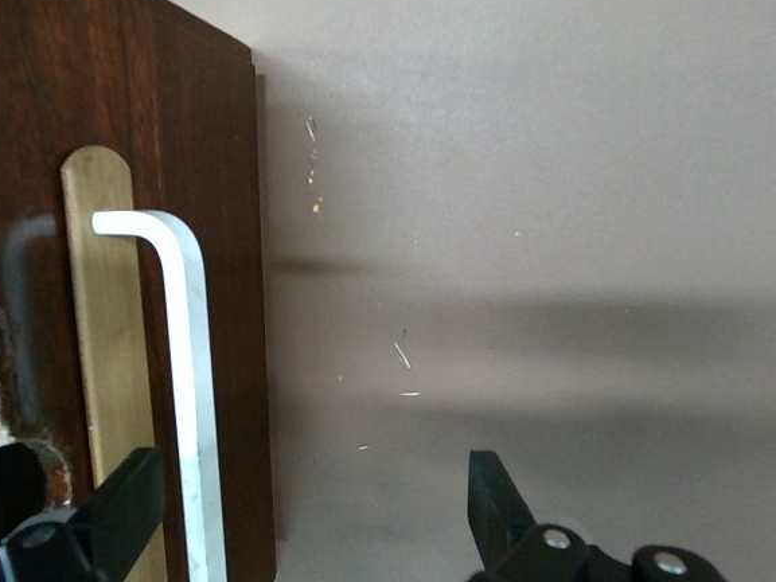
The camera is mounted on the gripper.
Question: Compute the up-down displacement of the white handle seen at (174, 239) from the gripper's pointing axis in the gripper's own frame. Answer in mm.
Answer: 70 mm up

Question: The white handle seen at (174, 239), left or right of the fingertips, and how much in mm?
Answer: 43 mm to the left

